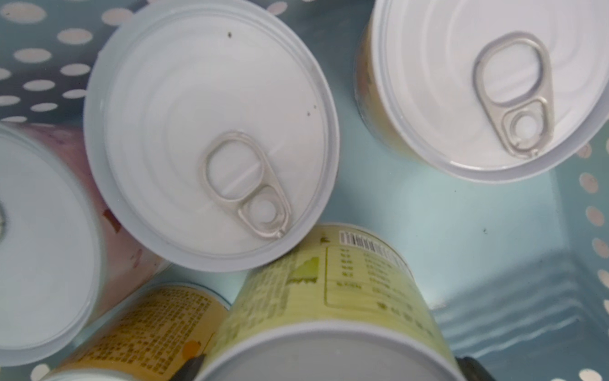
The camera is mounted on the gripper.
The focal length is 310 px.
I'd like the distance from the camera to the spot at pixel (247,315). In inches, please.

3.0 inches

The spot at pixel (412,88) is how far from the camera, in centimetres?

8.7 centimetres

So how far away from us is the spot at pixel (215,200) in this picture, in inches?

3.9 inches

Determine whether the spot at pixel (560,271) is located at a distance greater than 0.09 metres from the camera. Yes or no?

Yes

